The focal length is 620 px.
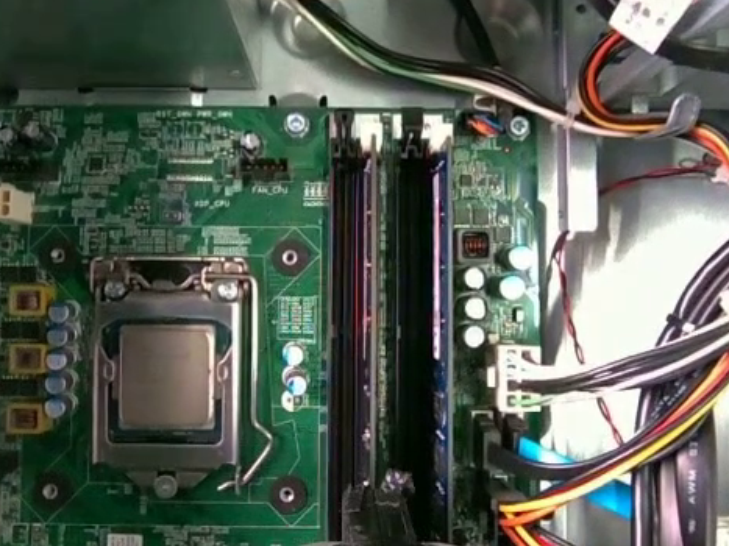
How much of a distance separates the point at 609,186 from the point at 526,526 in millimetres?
118

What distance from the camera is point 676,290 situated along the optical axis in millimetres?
222

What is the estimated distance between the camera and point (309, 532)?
0.195 meters

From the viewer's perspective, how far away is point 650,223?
0.222 m

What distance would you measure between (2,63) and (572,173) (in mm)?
187

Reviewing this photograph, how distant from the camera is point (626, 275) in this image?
0.220 metres

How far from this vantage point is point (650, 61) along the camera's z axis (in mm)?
160

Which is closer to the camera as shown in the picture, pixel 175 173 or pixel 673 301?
pixel 175 173

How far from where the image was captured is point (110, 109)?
0.655ft

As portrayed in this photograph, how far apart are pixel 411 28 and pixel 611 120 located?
76 millimetres

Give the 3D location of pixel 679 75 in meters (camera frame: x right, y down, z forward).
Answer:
(0.093, -0.058, 0.185)

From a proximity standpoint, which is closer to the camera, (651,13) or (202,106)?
(651,13)

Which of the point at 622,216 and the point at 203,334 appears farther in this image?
the point at 622,216

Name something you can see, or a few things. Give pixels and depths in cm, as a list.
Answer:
- processor socket [169, 379]: 19.0 cm
- green motherboard [231, 200]: 20.0 cm

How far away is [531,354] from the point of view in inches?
7.07

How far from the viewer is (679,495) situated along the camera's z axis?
0.491 ft

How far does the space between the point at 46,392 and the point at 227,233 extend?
3.03 inches

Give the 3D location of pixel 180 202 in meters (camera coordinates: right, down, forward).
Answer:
(-0.060, -0.023, 0.199)
